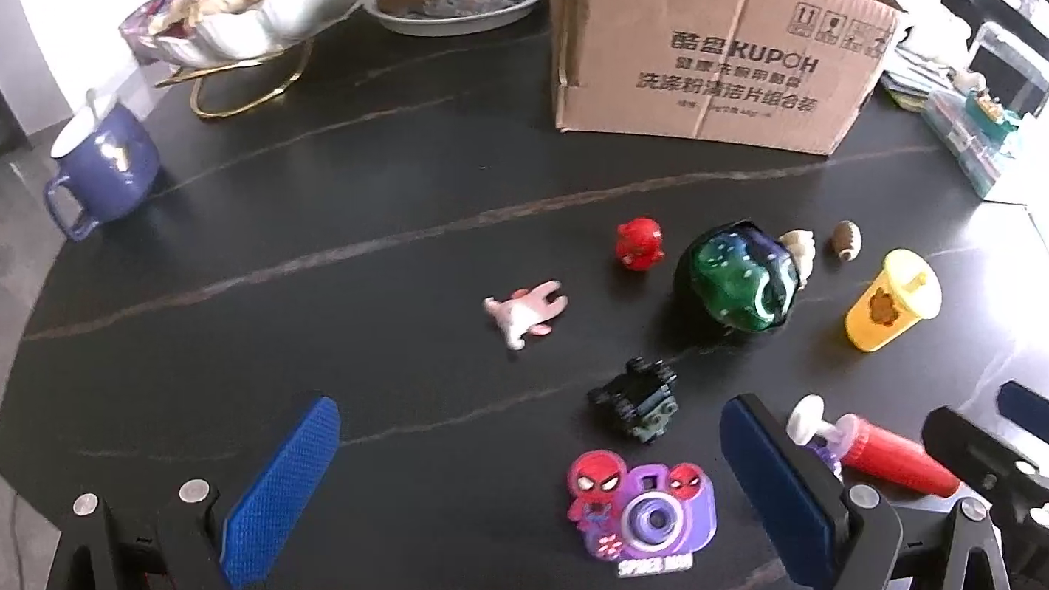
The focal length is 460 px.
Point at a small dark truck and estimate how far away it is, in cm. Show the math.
Position in the image: (637, 397)
Opposite edges: (615, 425), (670, 365)
Size in pixels = sqrt((670 - 615)^2 + (425 - 365)^2) = 81 px
Physical size: about 3.4 cm
Depth = focal length * physical size / size in pixels = 460 * 3.4 / 81 = 19.3 cm
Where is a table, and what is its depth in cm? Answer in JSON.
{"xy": [304, 224], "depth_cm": 27.3}
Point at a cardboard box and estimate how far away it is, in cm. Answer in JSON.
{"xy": [711, 62], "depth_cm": 25.2}
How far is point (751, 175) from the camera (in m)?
0.30
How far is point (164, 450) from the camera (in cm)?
18.2
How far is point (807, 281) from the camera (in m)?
0.25
